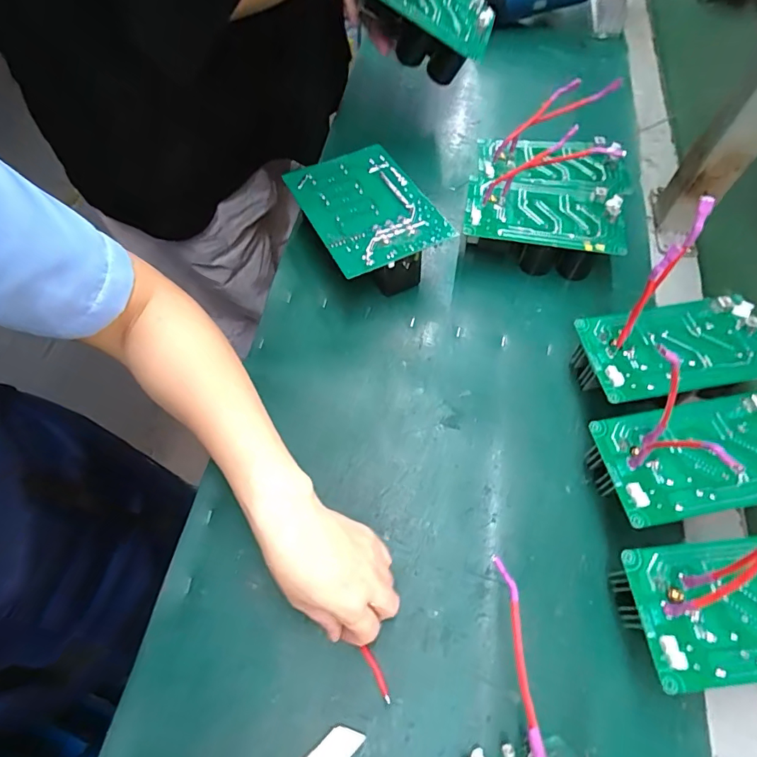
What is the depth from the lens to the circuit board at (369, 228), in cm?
47.6
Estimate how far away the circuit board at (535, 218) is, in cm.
49.3
